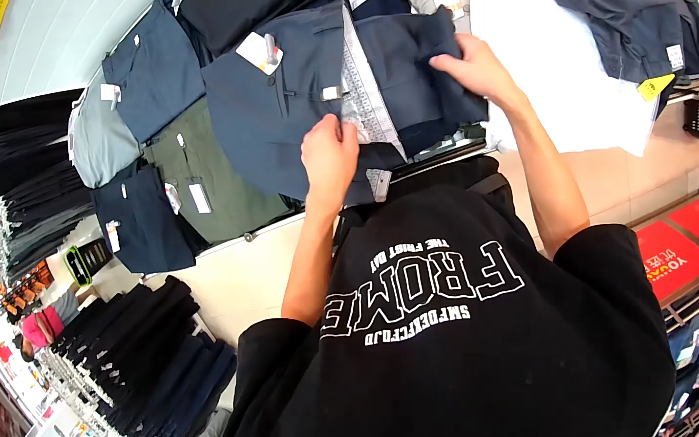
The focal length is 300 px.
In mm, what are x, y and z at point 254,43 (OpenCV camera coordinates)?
(-167, -290, 426)

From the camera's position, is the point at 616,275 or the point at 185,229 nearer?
the point at 616,275

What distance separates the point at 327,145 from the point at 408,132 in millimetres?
142

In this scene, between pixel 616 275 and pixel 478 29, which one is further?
pixel 478 29

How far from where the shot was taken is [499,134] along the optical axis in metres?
0.49

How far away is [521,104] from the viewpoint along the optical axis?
0.962 ft

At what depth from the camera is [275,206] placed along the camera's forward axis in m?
0.64

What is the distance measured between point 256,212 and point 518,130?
1.709 feet

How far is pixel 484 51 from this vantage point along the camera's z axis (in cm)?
30.4

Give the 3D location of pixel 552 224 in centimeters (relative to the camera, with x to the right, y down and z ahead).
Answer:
(26.2, 0.9, 32.6)

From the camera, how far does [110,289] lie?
6.847 feet

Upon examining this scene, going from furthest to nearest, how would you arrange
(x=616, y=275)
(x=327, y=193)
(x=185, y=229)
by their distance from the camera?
(x=185, y=229) > (x=327, y=193) > (x=616, y=275)

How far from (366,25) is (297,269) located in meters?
0.38

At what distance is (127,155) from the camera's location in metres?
0.66

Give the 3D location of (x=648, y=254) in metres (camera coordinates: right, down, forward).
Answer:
(1.293, 0.173, 0.813)

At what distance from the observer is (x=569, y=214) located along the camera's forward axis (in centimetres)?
30.6

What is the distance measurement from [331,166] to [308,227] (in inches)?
3.51

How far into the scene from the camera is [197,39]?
51.5cm

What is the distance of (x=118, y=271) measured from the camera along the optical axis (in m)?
2.05

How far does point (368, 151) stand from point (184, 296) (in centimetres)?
193.2

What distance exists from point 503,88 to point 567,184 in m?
0.14

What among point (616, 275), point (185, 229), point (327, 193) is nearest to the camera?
point (616, 275)

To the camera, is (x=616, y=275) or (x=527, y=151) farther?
(x=527, y=151)
